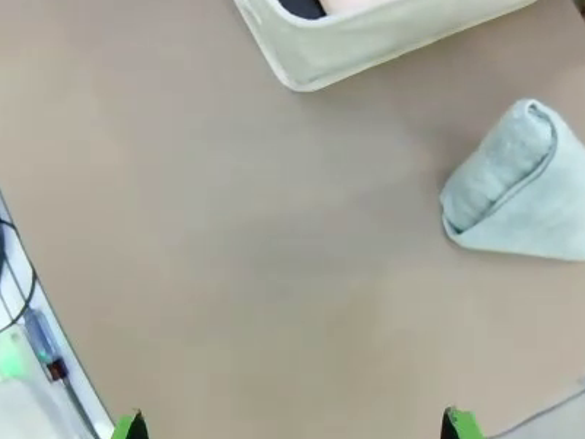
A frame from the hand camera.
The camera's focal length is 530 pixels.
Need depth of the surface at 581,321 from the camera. 453 millimeters.
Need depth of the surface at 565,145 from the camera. 268 millimeters.
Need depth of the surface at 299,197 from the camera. 457 millimeters.
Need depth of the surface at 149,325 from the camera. 452 millimeters.
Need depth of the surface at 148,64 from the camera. 462 millimeters.
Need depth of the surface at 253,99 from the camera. 460 millimeters.
